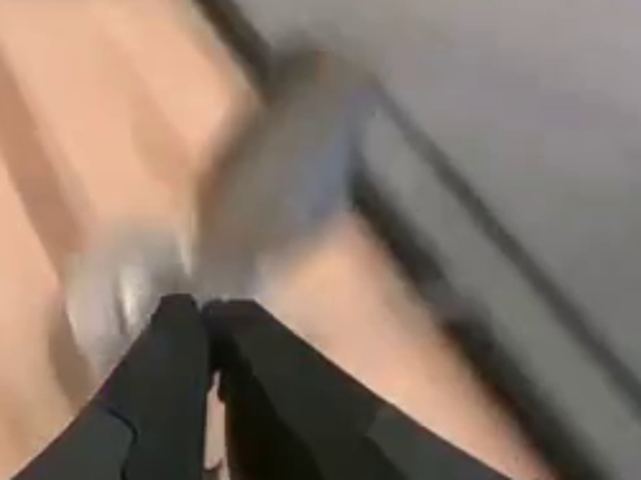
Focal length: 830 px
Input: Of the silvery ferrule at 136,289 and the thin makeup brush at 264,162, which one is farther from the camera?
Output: The silvery ferrule.
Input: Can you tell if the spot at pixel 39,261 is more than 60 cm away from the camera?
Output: No.
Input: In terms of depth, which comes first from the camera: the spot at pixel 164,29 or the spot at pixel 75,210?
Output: The spot at pixel 75,210.
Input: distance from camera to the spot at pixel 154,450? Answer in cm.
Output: 6.5 cm.
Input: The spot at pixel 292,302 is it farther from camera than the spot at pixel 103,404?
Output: Yes.
